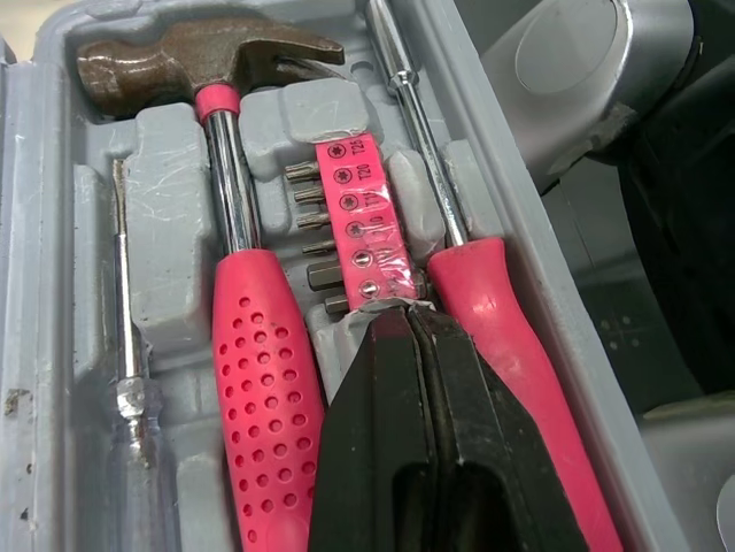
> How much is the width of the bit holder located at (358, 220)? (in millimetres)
16 millimetres.
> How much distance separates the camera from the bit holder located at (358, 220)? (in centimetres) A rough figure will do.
11 centimetres.
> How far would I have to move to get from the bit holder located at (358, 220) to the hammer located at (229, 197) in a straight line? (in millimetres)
34 millimetres.
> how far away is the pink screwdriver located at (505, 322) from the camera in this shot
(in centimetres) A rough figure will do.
10 centimetres.
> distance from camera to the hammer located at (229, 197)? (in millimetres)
114 millimetres.
